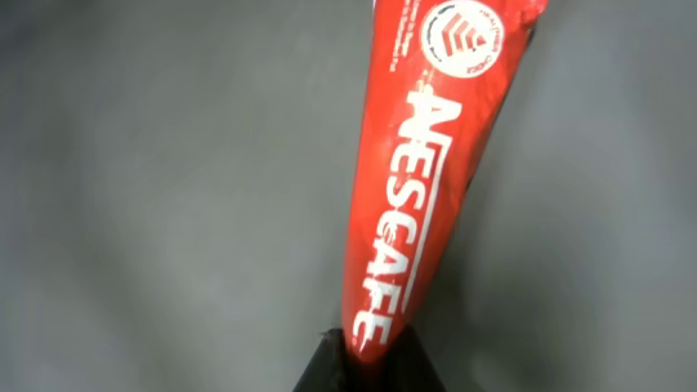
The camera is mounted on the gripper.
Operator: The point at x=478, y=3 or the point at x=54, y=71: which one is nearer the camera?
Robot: the point at x=478, y=3
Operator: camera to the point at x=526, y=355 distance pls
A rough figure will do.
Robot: around 0.10 m
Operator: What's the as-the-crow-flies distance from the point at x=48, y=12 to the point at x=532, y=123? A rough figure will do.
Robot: around 0.12 m
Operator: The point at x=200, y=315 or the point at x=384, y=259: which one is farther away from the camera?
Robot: the point at x=200, y=315
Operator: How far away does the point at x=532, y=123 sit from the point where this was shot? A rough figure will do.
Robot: around 0.09 m
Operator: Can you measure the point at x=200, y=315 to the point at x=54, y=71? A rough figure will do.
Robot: around 0.07 m
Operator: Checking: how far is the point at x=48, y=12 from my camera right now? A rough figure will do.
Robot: around 0.10 m
